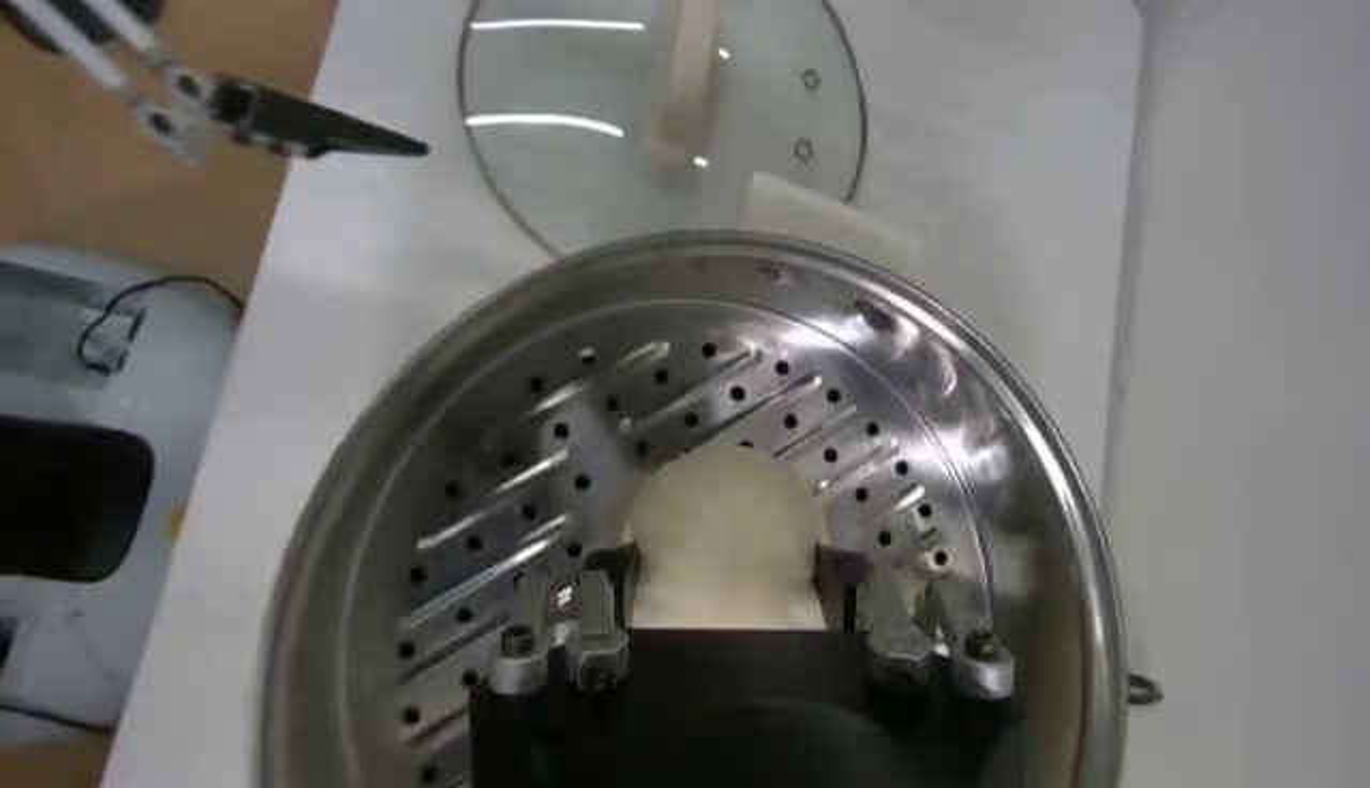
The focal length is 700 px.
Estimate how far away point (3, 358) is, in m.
0.862
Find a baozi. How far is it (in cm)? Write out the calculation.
Pixel: (728, 525)
Opposite edges: (630, 534), (823, 534)
Size in the image = 823 - 630 = 193 px
Physical size ≈ 6.5 cm
Distance = focal length · physical size / size in the image = 700 · 6.5 / 193 = 23.6 cm
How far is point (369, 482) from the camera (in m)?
0.234
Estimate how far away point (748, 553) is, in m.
0.226
